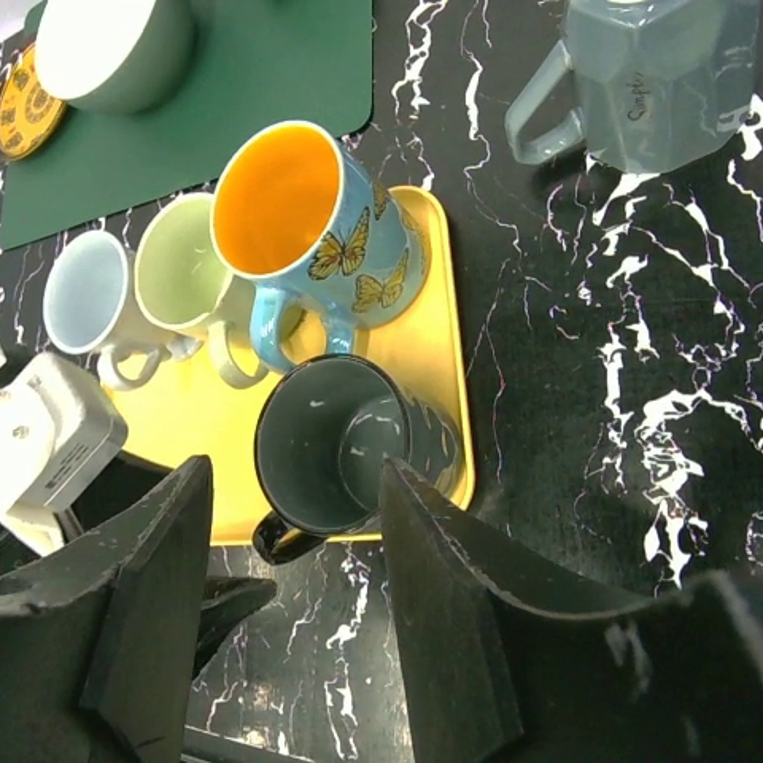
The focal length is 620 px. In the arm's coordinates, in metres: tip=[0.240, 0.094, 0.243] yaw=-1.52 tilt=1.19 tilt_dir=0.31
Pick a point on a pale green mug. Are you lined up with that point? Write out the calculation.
Pale green mug: at (191, 294)
Where the gripper would land if it went straight down: (531, 508)
Offset right in the image ≈ -0.204 m
Offset up in the image ≈ 0.154 m
Image right, in the arm's axes = (cos(yaw), sin(yaw)) = (cos(-1.52), sin(-1.52)) = (0.051, -0.999)
Image up, in the arm's axes = (-sin(yaw), cos(yaw)) = (0.999, 0.051)
Move = offset right × image right + offset up × image up = -0.204 × (0.051, -0.999) + 0.154 × (0.999, 0.051) = (0.143, 0.212) m
New position = tip + move = (0.240, 0.094) + (0.143, 0.212) = (0.383, 0.306) m
Distance to move = √(0.143² + 0.212²) = 0.256 m
Lined up (within 0.02 m)? 0.256 ≥ 0.02, so no
